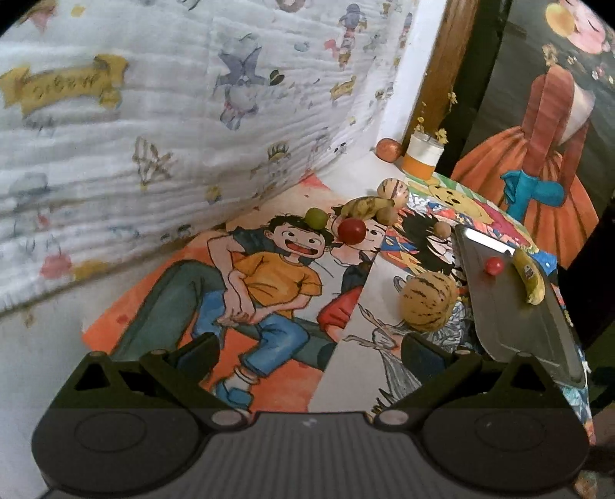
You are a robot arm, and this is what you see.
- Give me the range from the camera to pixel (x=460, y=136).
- Around 0.772 m.
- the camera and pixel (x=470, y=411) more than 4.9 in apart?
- No
